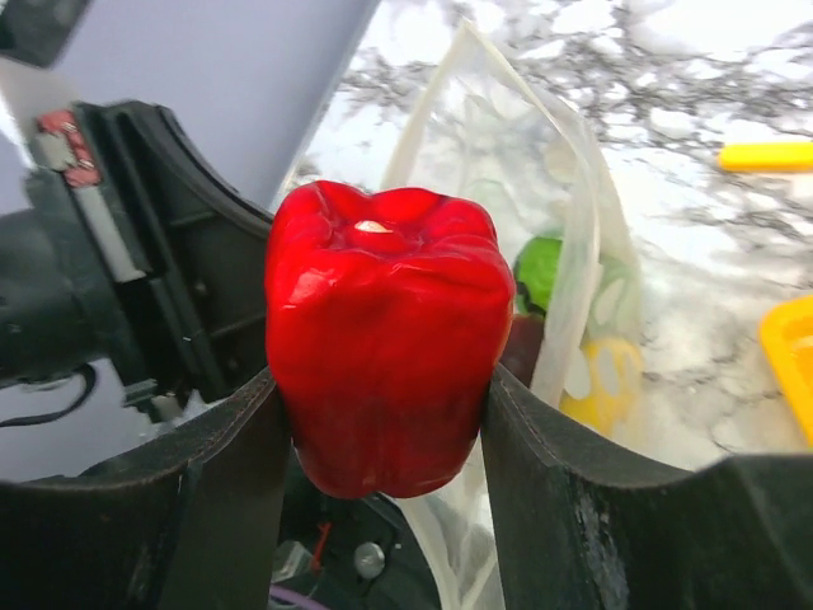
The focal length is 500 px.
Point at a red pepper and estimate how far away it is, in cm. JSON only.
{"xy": [390, 285], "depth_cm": 10.9}
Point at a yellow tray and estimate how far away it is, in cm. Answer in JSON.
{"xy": [785, 329], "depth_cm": 28.5}
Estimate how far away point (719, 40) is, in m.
0.398
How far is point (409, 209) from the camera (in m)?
0.132
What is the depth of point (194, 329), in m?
0.164
